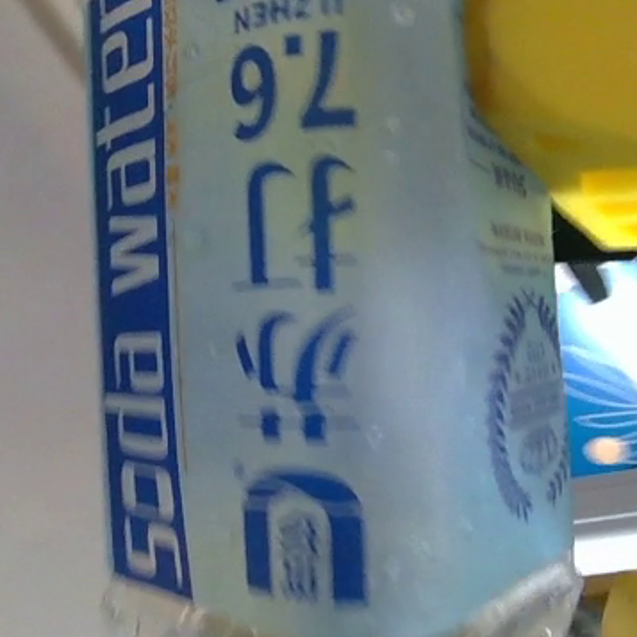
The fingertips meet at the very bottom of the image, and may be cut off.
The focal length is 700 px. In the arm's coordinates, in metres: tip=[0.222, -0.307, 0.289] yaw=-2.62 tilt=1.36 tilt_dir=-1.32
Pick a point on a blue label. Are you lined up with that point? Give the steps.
Blue label: pixel (125, 11)
Going straight down, the gripper lands at: (287, 610)
Error right in the picture ≈ -0.057 m
Error up in the picture ≈ 0.057 m
Picture right, in the arm's axes = (cos(yaw), sin(yaw)) = (cos(-2.62), sin(-2.62)) = (-0.867, -0.498)
Picture up, in the arm's axes = (-sin(yaw), cos(yaw)) = (0.498, -0.867)
Move = error right × picture right + error up × picture up = -0.057 × (-0.867, -0.498) + 0.057 × (0.498, -0.867) = (0.078, -0.021) m
Goal = tip + move = (0.222, -0.307) + (0.078, -0.021) = (0.300, -0.328) m
Distance to move = √(0.078² + (-0.021)²) = 0.081 m
Lined up (within 0.02 m)? 0.081 ≥ 0.02, so no
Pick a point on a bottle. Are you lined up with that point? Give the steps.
Bottle: pixel (316, 434)
Going straight down, the gripper lands at: (287, 610)
Error right in the picture ≈ -0.016 m (measured parallel to the ground, though from here the point appears right of the landing spot)
Error up in the picture ≈ 0.010 m
Picture right, in the arm's axes = (cos(yaw), sin(yaw)) = (cos(-2.62), sin(-2.62)) = (-0.867, -0.498)
Picture up, in the arm's axes = (-sin(yaw), cos(yaw)) = (0.498, -0.867)
Move = error right × picture right + error up × picture up = -0.016 × (-0.867, -0.498) + 0.010 × (0.498, -0.867) = (0.019, -0.001) m
Goal = tip + move = (0.222, -0.307) + (0.019, -0.001) = (0.241, -0.308) m
Distance to move = √(0.019² + (-0.001)²) = 0.019 m
Lined up (within 0.02 m)? 0.019 < 0.02, so yes
